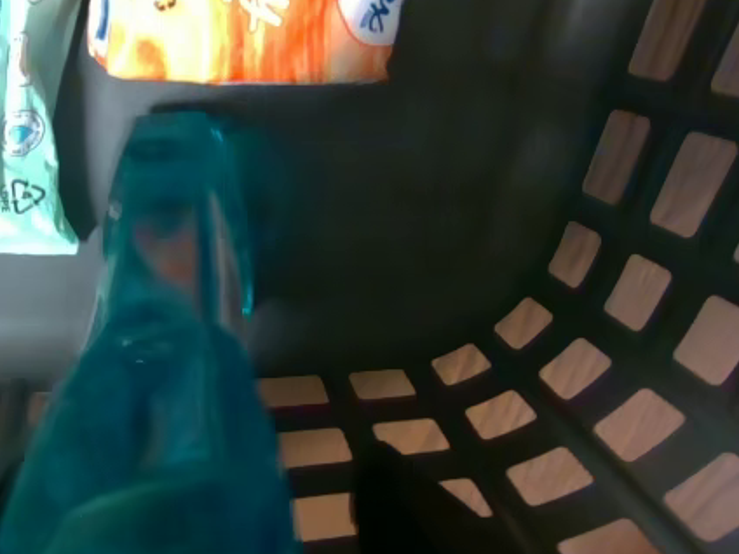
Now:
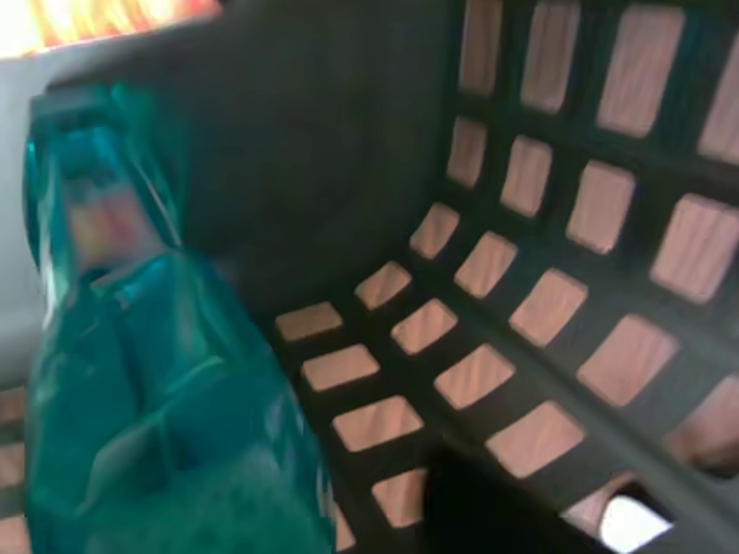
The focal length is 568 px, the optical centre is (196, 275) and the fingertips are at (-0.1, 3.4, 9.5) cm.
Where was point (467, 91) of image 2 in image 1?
[589, 198]
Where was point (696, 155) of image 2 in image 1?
out of view
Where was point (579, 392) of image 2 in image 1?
[664, 519]
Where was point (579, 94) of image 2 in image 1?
[717, 233]
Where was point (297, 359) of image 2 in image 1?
[367, 420]
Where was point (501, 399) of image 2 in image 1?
[579, 510]
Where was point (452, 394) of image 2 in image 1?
[524, 487]
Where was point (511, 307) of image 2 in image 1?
[597, 416]
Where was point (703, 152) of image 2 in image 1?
out of view
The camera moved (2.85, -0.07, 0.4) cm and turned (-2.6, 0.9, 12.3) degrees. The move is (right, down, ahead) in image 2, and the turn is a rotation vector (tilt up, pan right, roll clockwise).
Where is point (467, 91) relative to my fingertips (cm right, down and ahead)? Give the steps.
Same point in image 1: (589, 198)
Lens distortion: small
Without the rotation = (589, 198) rotated by (2.6, -0.9, -12.3) degrees = (552, 91)
Shift in x = 552 - 467 = 85 px
Pixels from centre = 552 - 196 = 356 px
Depth = (focal length * move right - pixels from centre * move ahead) / shift = (568 * 2.85 - 356 * 0.4) / 85 = (1618.8 - 142.4) / 85 = 1476.4 / 85 = 17.4 cm
Right of the camera = (x - centre x) * depth / focal length = (467 - 196) * 17.4 / 568 = 8.3 cm
Down from the camera = (y - centre y) * depth / focal length = (91 - 275) * 17.4 / 568 = -5.6 cm
From the fingertips = (right, down, depth) - fingertips = (8.3, -5.6, 17.4) - (-0.1, 3.4, 9.5) = (8.4, -9.0, 7.9) cm
Between the fingers? no
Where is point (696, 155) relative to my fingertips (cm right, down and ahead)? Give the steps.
Same point in image 1: out of view, so can't triangulate
Depth: about 11.7 cm
Right of the camera = (x - centre x) * depth / focal length = (696 - 196) * 11.7 / 568 = 10.3 cm
Down from the camera = (y - centre y) * depth / focal length = (155 - 275) * 11.7 / 568 = -2.5 cm
From the fingertips = (right, down, depth) - fingertips = (10.3, -2.5, 11.7) - (-0.1, 3.4, 9.5) = (10.4, -5.9, 2.2) cm
Between the fingers? no
